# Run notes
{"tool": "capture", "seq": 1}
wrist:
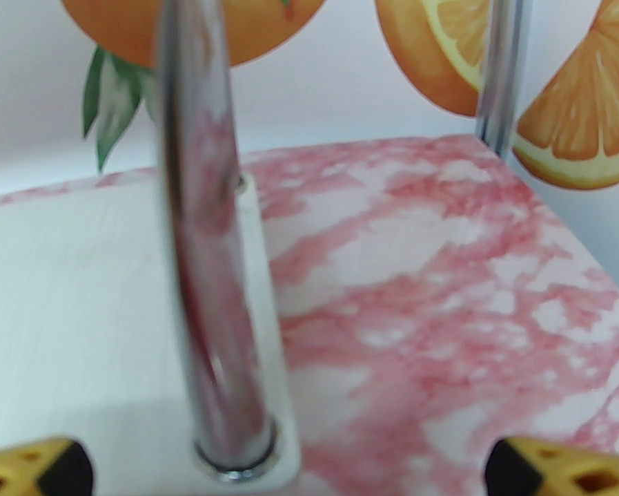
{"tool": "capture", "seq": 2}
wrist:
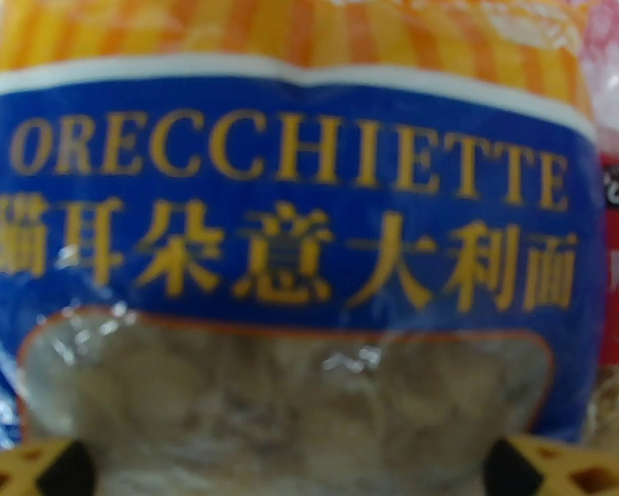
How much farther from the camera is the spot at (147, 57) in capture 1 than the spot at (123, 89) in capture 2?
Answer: 29.5 cm
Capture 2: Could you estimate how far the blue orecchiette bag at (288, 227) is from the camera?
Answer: 8.6 cm
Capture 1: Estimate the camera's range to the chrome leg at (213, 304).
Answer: 9.0 cm
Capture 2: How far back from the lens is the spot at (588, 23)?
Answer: 17.1 cm
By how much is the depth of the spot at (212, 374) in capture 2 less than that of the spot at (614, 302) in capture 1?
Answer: 19.0 cm
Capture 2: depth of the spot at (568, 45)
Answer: 9.3 cm
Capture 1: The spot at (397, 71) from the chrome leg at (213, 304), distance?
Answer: 41.0 cm
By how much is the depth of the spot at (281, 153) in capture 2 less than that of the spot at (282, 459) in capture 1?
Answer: 5.1 cm
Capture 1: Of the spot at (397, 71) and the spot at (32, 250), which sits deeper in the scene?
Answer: the spot at (397, 71)
